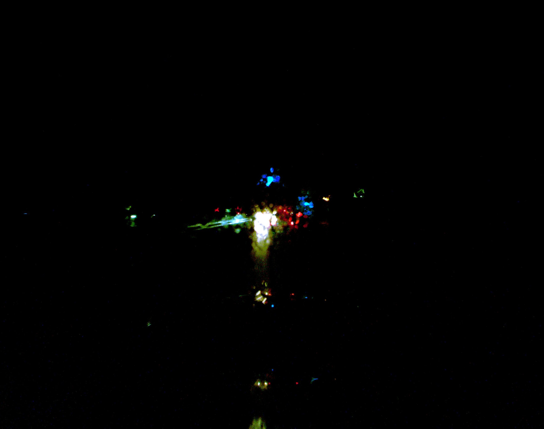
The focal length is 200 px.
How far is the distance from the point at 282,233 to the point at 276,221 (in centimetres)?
81

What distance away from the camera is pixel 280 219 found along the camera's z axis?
12617 mm

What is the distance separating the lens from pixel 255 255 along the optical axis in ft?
24.8

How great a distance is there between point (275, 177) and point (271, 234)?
462 inches

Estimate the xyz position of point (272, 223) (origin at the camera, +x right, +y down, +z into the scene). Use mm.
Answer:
(-201, 650, 12616)

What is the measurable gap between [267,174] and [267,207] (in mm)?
11010

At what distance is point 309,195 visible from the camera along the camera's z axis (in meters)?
23.0

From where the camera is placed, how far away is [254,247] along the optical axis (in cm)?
929

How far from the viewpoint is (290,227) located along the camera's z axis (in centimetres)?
1256

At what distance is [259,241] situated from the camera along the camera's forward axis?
1115 centimetres

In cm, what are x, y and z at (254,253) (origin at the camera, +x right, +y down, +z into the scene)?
(-85, 154, 799)

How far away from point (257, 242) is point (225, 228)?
37243 mm

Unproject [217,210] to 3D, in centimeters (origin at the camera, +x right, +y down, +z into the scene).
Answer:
(-1331, -59, 4623)

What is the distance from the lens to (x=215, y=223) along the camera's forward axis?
46.0m

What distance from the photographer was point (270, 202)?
1270cm

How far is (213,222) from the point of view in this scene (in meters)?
46.0
